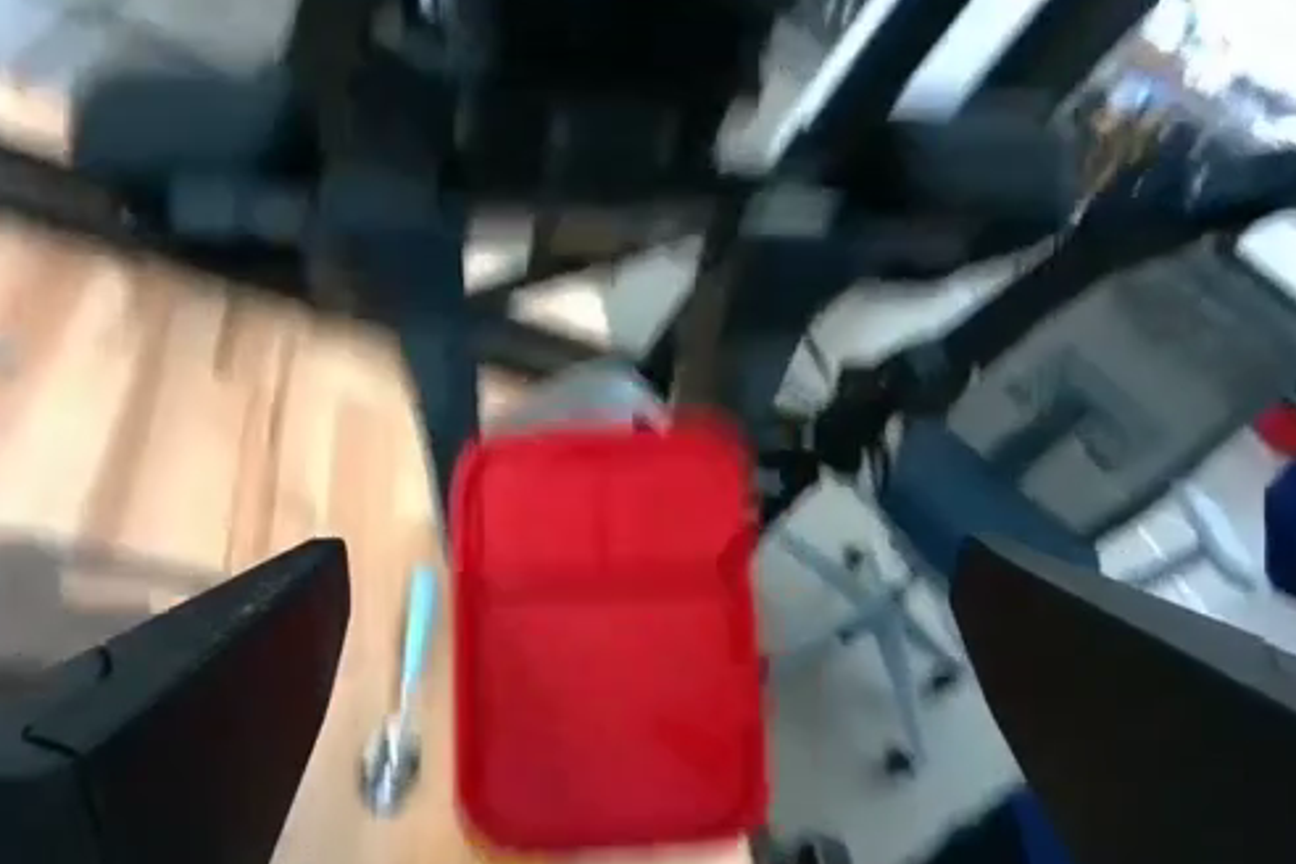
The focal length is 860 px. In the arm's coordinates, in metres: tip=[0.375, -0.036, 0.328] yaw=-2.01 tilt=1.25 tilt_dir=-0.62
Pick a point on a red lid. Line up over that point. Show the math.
Red lid: at (601, 630)
Going straight down, the gripper lands at: (554, 678)
Gap right in the image ~ 0.006 m
Gap up in the image ~ 0.006 m
Image right, in the arm's axes = (cos(yaw), sin(yaw)) = (cos(-2.01), sin(-2.01)) = (-0.425, -0.905)
Image up, in the arm's axes = (-sin(yaw), cos(yaw)) = (0.905, -0.425)
Move = gap right * image right + gap up * image up = 0.006 * (-0.425, -0.905) + 0.006 * (0.905, -0.425) = (0.003, -0.008) m
New position = tip + move = (0.375, -0.036) + (0.003, -0.008) = (0.378, -0.044) m
Length of the move = sqrt(0.003**2 + (-0.008)**2) = 0.009 m
Lined up already (within 0.02 m)? 0.009 < 0.02, so yes
